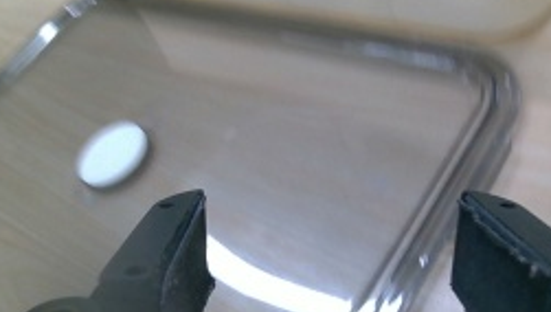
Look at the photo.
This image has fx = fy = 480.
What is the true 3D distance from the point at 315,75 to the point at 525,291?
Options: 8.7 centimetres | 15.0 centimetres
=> 15.0 centimetres
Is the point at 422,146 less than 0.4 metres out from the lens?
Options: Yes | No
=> Yes
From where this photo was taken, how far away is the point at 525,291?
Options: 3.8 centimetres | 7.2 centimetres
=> 7.2 centimetres
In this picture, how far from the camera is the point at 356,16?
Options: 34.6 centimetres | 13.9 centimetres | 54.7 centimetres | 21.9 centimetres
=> 21.9 centimetres
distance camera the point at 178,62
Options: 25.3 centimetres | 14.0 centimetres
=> 25.3 centimetres
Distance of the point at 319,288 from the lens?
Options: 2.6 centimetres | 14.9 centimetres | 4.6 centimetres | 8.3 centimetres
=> 14.9 centimetres
